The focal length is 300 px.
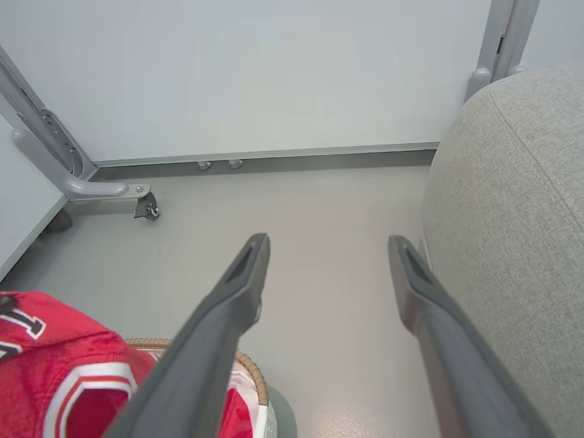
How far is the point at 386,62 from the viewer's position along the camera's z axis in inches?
22.98

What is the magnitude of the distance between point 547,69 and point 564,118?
4.43 inches

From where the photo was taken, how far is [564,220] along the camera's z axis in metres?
0.182

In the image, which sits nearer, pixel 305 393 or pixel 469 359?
pixel 469 359

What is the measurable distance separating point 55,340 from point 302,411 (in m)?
0.345

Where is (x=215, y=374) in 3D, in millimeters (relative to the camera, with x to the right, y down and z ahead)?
(-17, 35, 66)

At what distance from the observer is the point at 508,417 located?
0.047m

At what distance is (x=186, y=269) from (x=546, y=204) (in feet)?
2.079

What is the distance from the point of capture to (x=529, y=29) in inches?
19.59

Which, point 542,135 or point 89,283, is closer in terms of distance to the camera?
point 542,135

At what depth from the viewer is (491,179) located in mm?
256

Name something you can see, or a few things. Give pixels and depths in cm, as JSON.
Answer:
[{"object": "caster", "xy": [146, 208], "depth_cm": 77.1}]

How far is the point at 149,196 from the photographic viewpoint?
2.585ft

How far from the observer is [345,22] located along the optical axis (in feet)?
1.806

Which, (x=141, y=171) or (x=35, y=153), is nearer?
(x=35, y=153)

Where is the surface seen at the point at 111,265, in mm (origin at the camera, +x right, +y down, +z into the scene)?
(-418, 108, 721)

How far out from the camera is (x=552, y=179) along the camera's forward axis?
0.204m

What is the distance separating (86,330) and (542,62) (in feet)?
2.573
